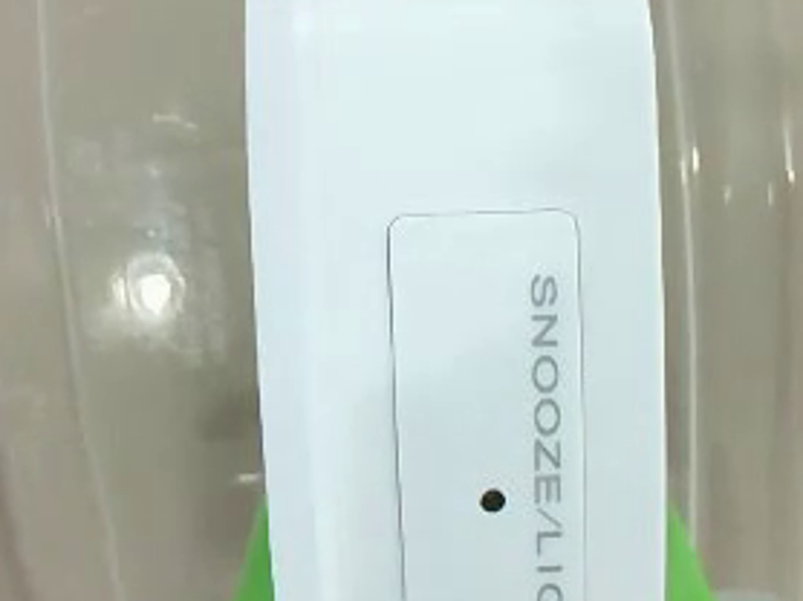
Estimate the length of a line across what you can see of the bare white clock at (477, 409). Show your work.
True size ≈ 4.2 cm
Edges: (263, 417), (662, 403)
Size in the image = √((662 − 263)² + (417 − 403)²) = 399 px
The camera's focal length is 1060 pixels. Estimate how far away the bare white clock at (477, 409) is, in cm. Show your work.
Distance from the camera = focal length × true size / size in the image = 1060 × 4.2 / 399 = 11.2 cm
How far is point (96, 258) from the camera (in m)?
0.19
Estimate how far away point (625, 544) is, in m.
0.11
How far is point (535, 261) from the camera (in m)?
0.11
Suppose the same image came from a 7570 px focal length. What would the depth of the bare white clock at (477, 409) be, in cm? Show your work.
Distance from the camera = focal length × true size / size in the image = 7570 × 4.2 / 399 = 79.7 cm
